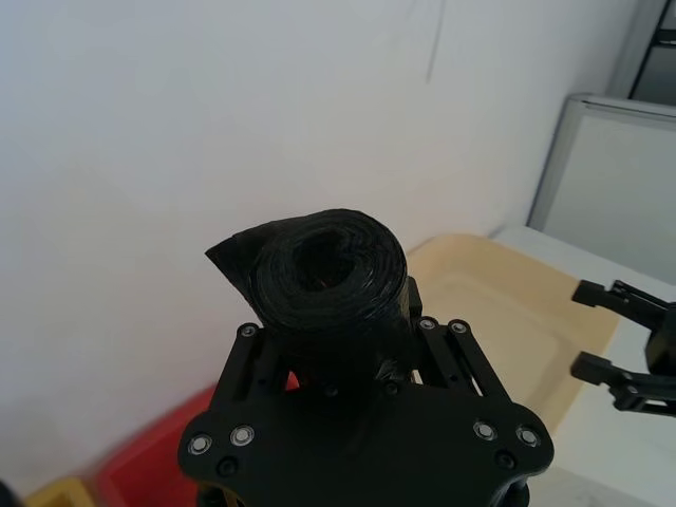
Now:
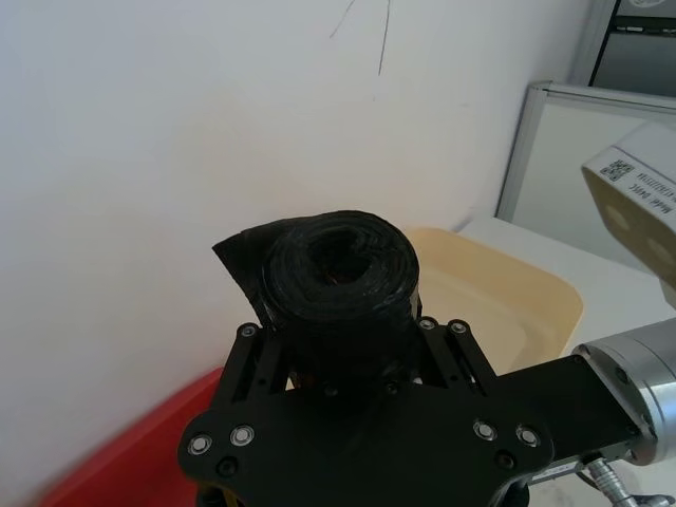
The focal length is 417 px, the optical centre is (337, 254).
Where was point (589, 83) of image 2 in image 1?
[629, 96]
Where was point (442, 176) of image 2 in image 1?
[477, 184]
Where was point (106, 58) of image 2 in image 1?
[190, 60]
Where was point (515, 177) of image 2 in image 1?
[549, 188]
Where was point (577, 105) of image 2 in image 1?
[616, 117]
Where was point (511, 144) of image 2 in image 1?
[546, 154]
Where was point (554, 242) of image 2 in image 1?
[586, 254]
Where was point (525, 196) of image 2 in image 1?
[558, 208]
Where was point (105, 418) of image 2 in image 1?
[159, 394]
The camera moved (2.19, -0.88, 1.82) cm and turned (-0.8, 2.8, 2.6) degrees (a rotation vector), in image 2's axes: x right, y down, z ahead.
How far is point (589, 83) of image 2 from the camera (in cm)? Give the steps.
Same point in image 1: (629, 96)
Lens distortion: small
Without the rotation = (629, 96) rotated by (0.8, -2.8, -2.6) degrees = (594, 82)
Parallax in x = 594 − 589 = 5 px, too small to triangulate
Depth ≈ 97.9 cm
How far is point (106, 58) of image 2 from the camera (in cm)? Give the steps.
Same point in image 1: (190, 60)
Lens distortion: small
Without the rotation = (190, 60) rotated by (0.8, -2.8, -2.6) degrees = (157, 57)
Parallax in x = 157 − 106 = 51 px
Pixels from centre = 157 − 337 = -180 px
Depth = (focal length × move right − pixels from centre × move ahead) / parallax = (417 × 2.19 − (-180) × 1.82) / 51 = (913.23 − (-327.6)) / 51 = 1240.83 / 51 = 24.3 cm
